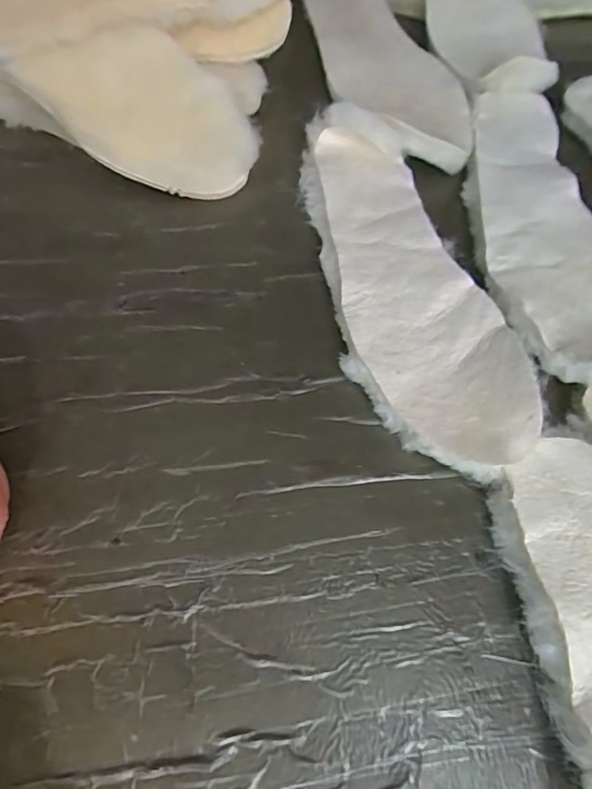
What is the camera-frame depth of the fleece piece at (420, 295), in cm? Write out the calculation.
Edge pixels: (308, 123), (513, 463)
Actual size parallel to the image plane ≈ 25.6 cm
Size in the image = √((513 - 308)² + (463 - 123)²) = 397 px
Focal length ≈ 510 px
Distance = focal length × actual size / size in the image = 510 × 25.6 / 397 = 32.9 cm
